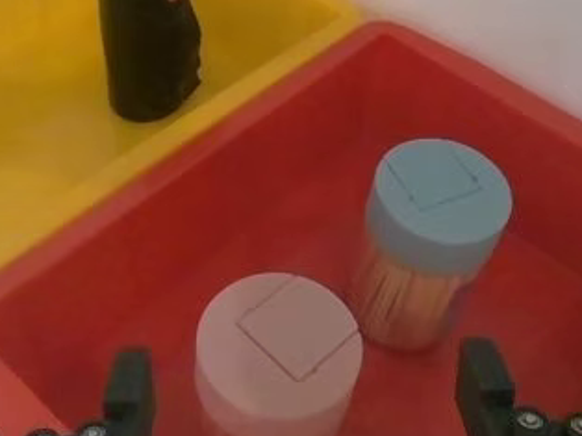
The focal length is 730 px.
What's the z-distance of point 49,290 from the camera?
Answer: 24.9 cm
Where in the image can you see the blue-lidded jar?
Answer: 436,232
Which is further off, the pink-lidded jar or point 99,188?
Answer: point 99,188
